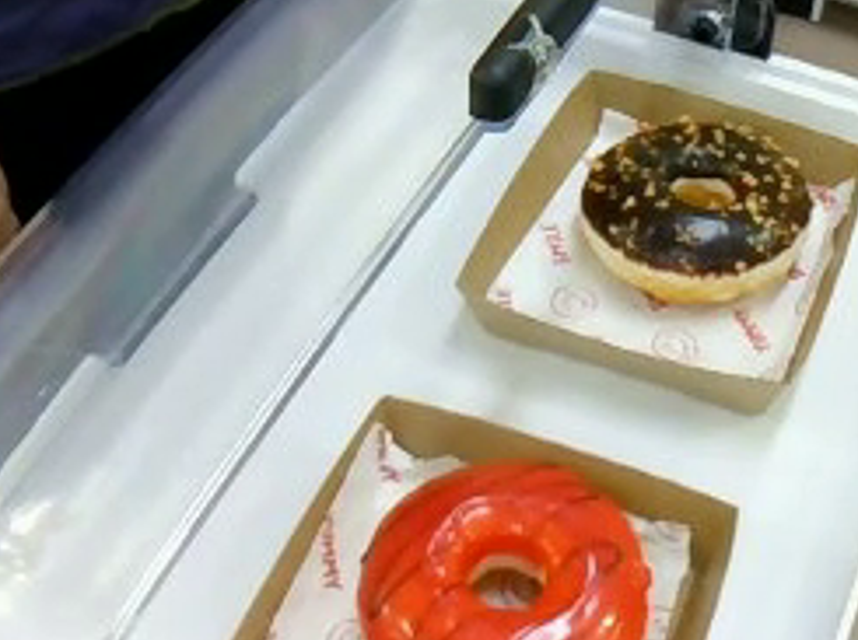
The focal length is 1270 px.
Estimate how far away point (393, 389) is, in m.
0.474
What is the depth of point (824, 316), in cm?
50.4
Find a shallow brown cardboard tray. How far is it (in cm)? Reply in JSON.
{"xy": [425, 428], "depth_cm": 43.2}
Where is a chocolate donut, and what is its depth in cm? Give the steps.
Location: (695, 208)
Opposite edges: (583, 211), (810, 211)
Apparent span = 810 - 583 = 227 px
Physical span: about 9.2 cm
Depth = focal length * physical span / apparent span = 1270 * 9.2 / 227 = 51.5 cm
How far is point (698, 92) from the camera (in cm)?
56.1
